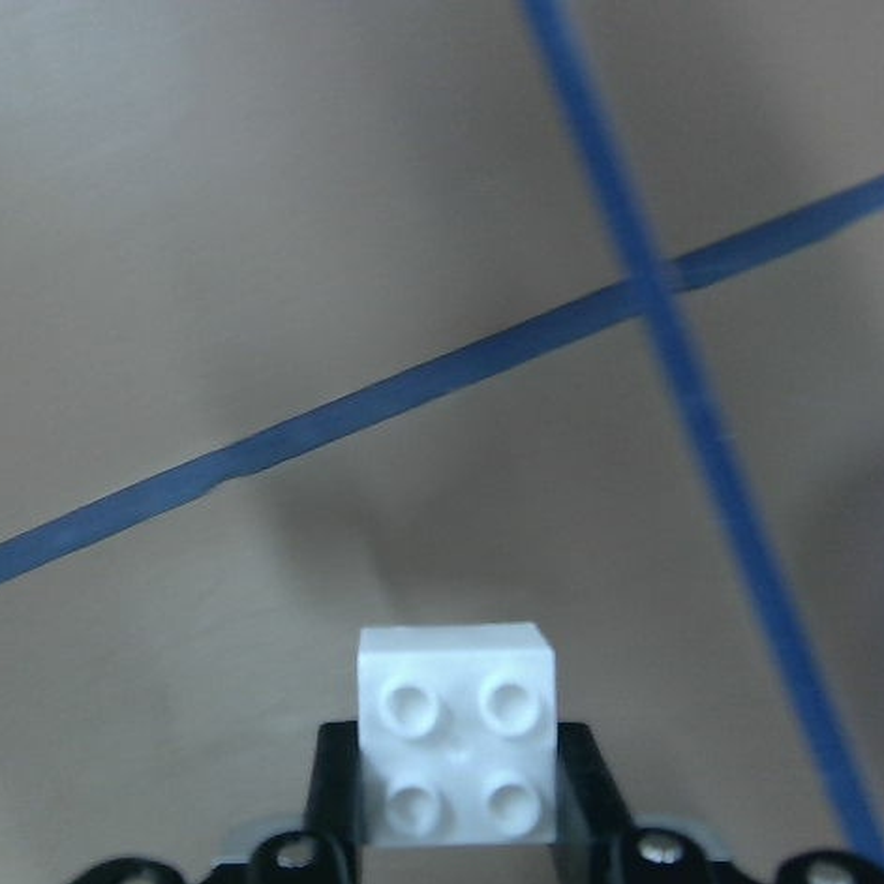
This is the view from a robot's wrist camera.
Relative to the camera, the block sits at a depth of 146 millimeters.
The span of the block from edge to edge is 33 millimeters.
